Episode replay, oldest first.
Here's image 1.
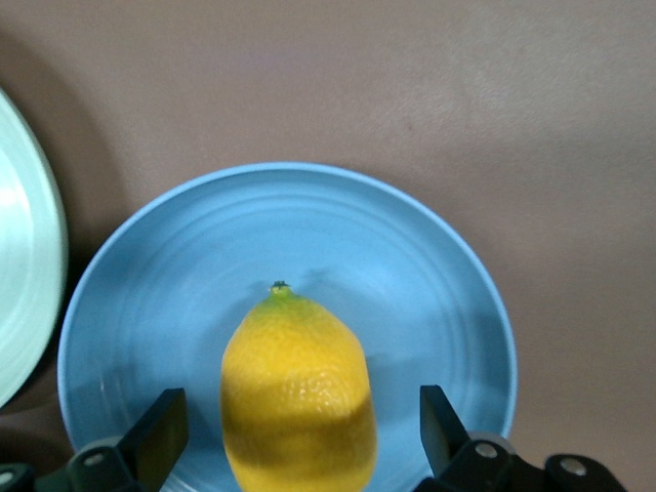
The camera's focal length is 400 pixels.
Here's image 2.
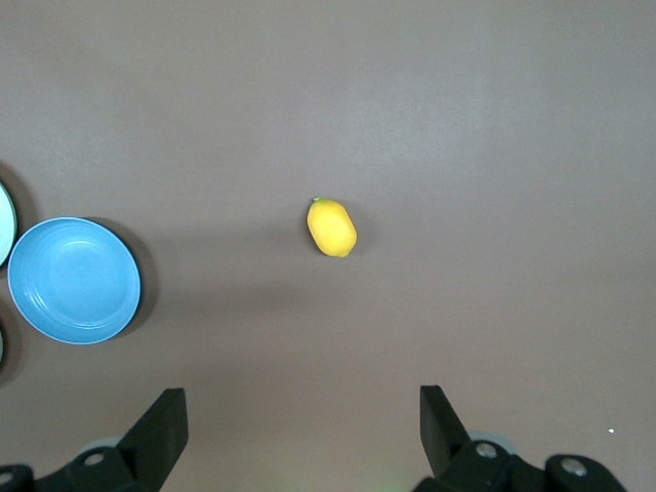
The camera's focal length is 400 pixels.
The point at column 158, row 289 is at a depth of 61.8 cm.
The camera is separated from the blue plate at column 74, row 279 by 60.5 cm.
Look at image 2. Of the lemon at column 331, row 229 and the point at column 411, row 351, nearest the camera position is the lemon at column 331, row 229.
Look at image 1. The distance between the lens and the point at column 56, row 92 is 17.1 cm.
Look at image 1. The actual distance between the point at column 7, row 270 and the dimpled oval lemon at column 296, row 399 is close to 13.4 cm.
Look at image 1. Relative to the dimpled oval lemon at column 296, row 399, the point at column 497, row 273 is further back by 5.6 cm.
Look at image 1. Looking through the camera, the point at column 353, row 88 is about 17.3 cm away.
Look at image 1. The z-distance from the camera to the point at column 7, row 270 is 16.4 cm.
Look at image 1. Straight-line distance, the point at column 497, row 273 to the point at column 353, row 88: 10.8 cm.
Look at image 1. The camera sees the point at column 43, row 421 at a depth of 19.7 cm.
